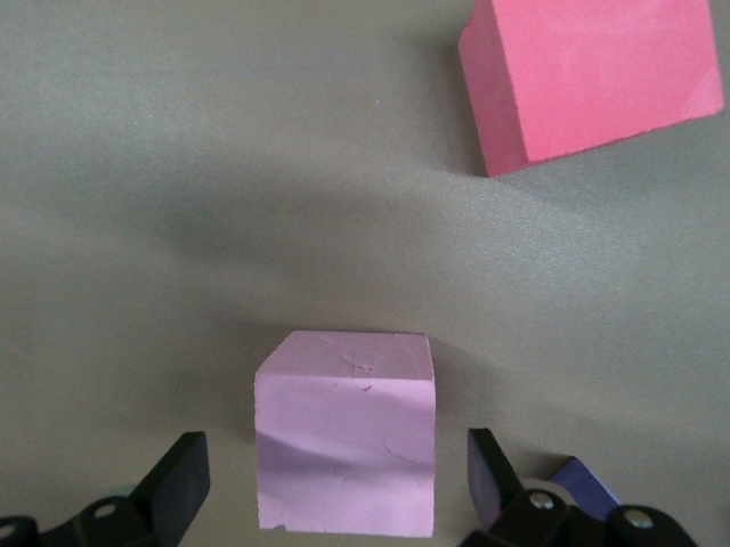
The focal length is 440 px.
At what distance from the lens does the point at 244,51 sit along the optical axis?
0.196 m

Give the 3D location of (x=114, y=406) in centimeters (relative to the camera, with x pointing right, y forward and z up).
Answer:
(-12.8, 22.1, -6.6)

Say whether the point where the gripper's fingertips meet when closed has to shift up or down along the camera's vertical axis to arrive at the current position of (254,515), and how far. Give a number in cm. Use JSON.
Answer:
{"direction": "down", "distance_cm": 6.3}

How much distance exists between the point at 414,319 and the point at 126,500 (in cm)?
13.3

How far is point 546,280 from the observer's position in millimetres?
200

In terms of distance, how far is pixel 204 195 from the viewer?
0.205 meters

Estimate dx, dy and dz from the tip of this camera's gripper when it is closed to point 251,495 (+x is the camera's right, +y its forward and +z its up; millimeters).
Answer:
(-48, 58, -52)

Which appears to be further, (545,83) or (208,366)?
(208,366)

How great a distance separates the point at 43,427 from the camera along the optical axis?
225 millimetres

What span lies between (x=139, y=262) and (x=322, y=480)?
0.442 feet

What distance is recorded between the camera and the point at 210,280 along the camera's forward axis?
0.689ft

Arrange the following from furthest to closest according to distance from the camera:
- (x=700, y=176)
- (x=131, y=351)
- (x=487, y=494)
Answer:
(x=131, y=351) → (x=700, y=176) → (x=487, y=494)

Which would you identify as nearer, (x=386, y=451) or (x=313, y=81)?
(x=386, y=451)

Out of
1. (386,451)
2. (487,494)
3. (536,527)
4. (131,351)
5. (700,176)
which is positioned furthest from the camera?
(131,351)

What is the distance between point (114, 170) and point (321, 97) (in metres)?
0.103

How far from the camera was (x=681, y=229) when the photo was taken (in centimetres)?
19.4

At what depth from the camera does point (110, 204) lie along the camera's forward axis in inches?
8.21

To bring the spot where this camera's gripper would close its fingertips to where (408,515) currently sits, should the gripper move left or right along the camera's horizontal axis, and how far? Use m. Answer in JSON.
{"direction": "right", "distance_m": 0.025}

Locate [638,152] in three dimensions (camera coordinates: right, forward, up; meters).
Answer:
(0.118, 0.191, 0.054)

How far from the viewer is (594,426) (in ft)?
0.678

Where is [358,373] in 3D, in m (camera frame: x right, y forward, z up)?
(-0.003, 0.155, -0.034)

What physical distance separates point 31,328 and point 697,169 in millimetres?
321

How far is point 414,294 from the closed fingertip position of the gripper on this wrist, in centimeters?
7.3

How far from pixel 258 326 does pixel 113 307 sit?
0.239ft

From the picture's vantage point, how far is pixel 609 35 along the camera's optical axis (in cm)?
13.1

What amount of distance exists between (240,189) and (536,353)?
6.18 inches

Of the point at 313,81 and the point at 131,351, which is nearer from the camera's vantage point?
the point at 313,81
